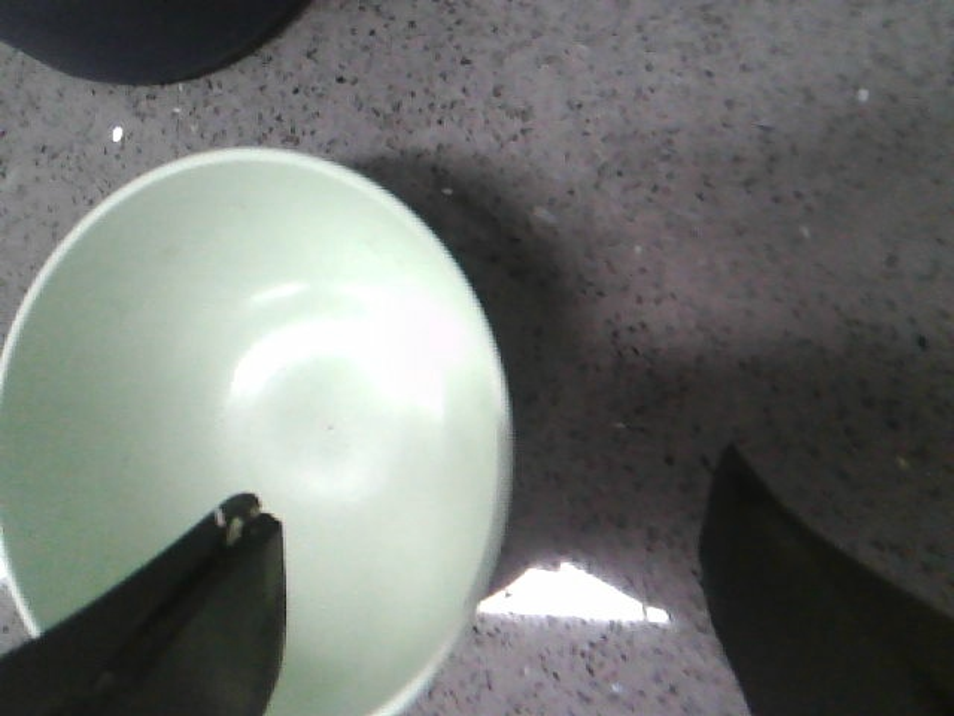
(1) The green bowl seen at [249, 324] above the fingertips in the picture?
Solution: Yes.
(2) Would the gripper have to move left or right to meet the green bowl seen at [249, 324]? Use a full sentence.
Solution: To line up with the green bowl seen at [249, 324], the gripper must shift left.
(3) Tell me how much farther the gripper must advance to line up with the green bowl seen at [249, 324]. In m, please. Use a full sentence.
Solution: Moving straight along its axis, the tool tip reaches the level of the green bowl seen at [249, 324] after 0.110 metres.
